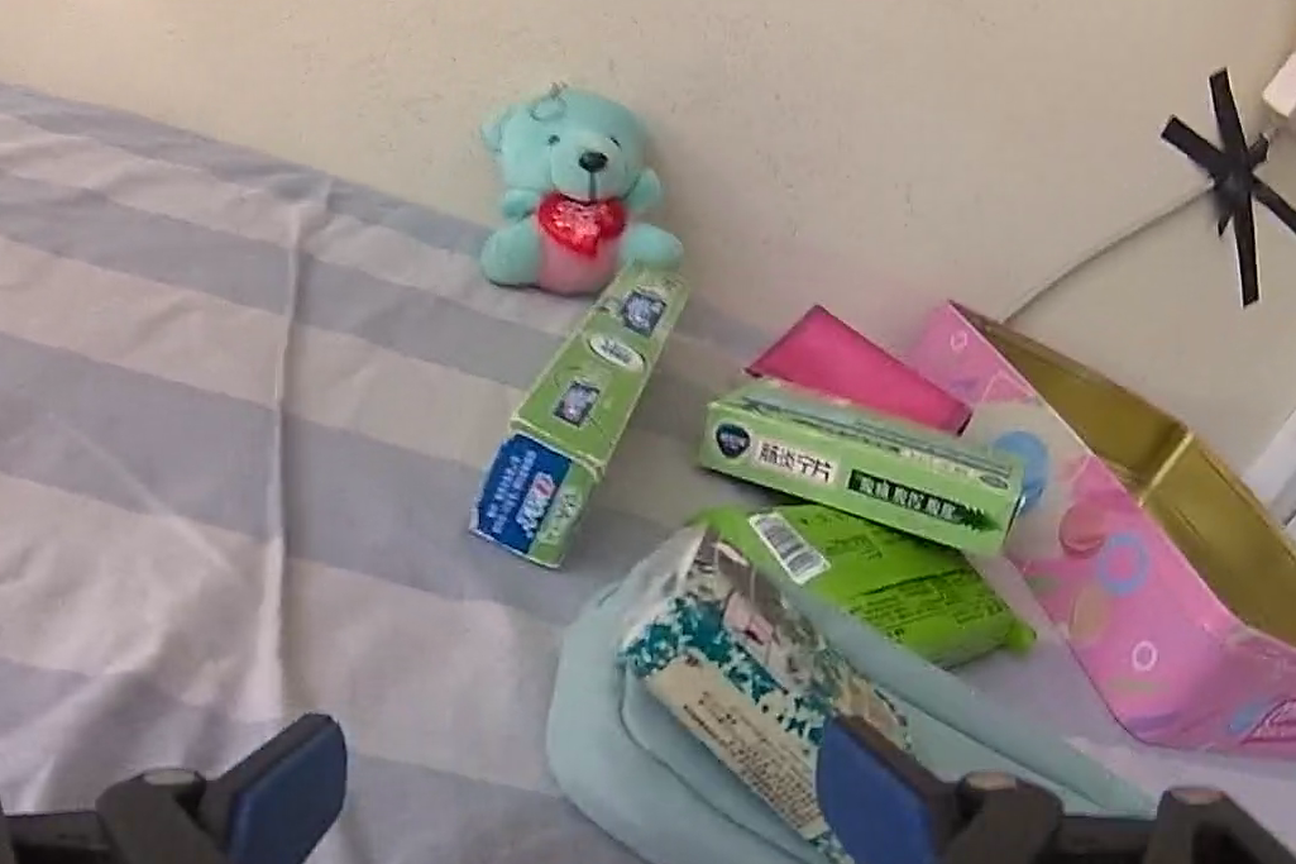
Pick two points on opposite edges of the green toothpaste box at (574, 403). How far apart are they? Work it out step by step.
Physical size: about 3.0 cm
Endpoints: (535, 384), (625, 428)
Size in the image = sqrt((625 - 535)^2 + (428 - 384)^2) = 100 px
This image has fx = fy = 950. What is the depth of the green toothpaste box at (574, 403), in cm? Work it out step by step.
Distance = focal length * physical size / size in the image = 950 * 3.0 / 100 = 28.5 cm
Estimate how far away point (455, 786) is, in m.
0.209
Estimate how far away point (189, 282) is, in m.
0.324
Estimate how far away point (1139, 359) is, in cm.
61.8
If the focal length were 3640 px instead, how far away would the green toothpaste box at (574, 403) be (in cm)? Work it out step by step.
Distance = focal length * physical size / size in the image = 3640 * 3.0 / 100 = 109.2 cm
